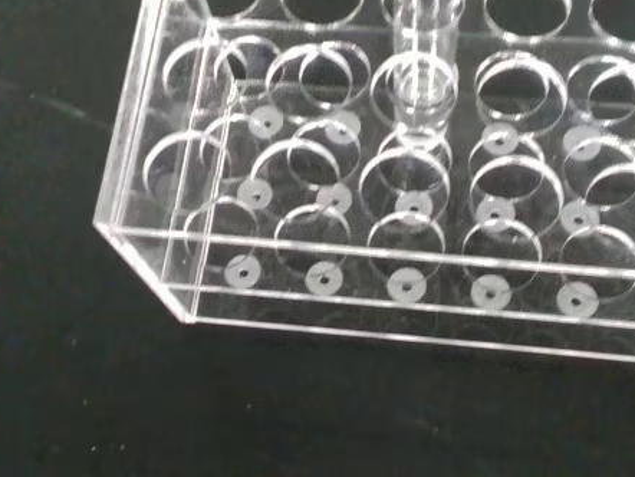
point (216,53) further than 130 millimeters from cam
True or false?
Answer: True.
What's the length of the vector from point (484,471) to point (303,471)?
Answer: 49 millimeters.
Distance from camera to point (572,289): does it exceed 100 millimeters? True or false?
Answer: True.
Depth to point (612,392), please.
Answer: 237 millimeters.
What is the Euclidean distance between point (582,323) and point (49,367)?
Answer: 152 millimeters.
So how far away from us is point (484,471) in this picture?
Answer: 233 millimeters.
